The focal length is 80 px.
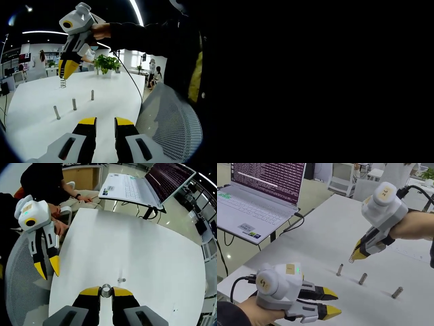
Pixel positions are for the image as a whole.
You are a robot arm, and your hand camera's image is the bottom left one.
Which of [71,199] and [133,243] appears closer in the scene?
[133,243]

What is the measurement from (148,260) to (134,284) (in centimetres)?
12.4

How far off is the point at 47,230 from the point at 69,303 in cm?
24.7

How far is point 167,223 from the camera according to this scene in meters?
1.65

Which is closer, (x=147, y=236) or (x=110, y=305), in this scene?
(x=110, y=305)

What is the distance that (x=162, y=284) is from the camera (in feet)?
0.93

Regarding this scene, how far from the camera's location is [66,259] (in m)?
0.29

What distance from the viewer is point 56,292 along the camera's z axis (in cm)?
22.5

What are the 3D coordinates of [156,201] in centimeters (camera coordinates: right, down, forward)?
(20.0, -18.1, 27.5)

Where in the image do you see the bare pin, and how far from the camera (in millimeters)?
[121,280], 242 millimeters

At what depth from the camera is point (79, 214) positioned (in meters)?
0.40

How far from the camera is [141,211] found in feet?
5.03

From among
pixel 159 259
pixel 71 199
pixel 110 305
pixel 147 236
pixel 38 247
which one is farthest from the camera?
pixel 71 199

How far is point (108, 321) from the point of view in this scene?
0.20 meters

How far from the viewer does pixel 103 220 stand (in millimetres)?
390

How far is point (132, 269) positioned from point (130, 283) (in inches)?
2.07

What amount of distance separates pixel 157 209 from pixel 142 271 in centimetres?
25.3

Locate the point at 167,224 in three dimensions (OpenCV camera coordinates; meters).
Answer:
(1.436, -0.508, 1.631)
